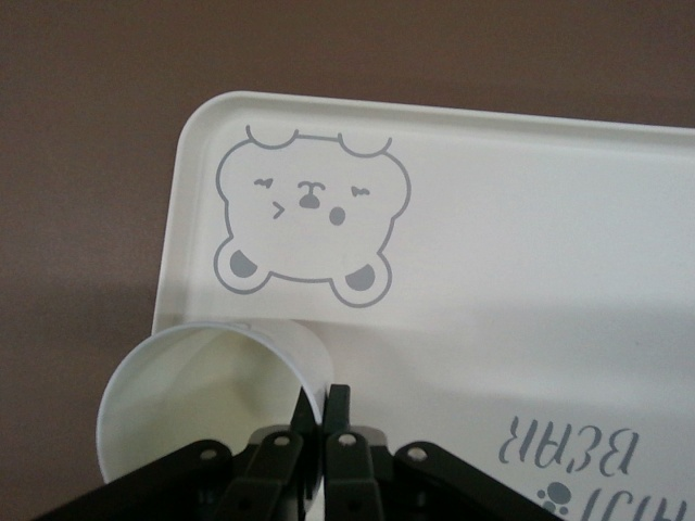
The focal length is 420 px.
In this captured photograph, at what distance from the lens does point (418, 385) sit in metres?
0.21

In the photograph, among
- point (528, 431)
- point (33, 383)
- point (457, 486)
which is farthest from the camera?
point (33, 383)

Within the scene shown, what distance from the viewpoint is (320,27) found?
232mm

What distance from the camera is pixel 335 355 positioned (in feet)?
0.71

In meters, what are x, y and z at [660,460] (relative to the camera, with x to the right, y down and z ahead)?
(0.151, 0.095, 0.203)

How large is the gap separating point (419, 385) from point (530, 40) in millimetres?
192

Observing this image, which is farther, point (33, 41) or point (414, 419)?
point (33, 41)

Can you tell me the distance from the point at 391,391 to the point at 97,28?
263mm

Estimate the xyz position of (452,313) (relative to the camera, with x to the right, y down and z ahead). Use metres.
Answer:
(0.052, 0.024, 0.214)

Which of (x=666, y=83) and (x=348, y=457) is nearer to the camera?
(x=348, y=457)

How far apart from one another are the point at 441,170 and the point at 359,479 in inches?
6.45

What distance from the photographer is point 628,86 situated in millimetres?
219

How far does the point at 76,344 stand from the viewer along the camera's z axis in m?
0.23

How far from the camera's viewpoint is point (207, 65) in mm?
235

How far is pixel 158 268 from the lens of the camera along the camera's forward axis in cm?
22.9

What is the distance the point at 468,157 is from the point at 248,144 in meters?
0.12

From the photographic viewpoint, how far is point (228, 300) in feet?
0.73
